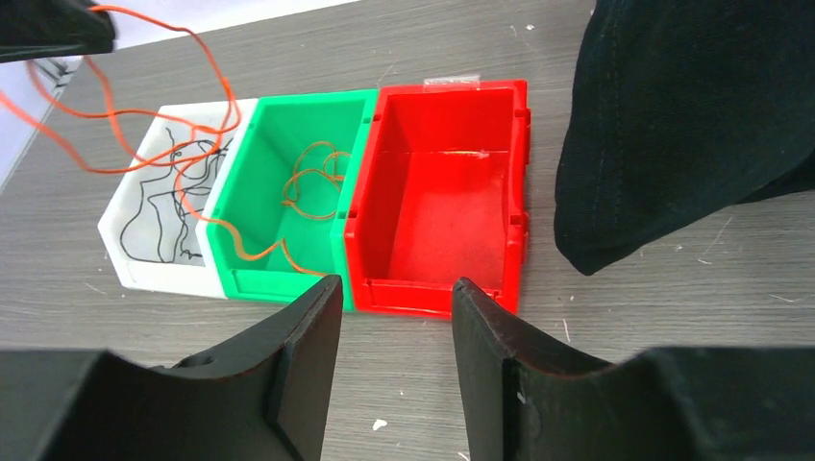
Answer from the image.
What's the forward offset of the white bin at 154,239 from the fingertips along the tool axis in centimetres?
17.2
How far ahead of your fingertips is the red rectangular plastic bin at 436,225, counting only the way the gripper faces in centimetres?
16.0
am i left of the black cloth at 688,143
yes
The black cloth at 688,143 — depth in centimetres?
10.7
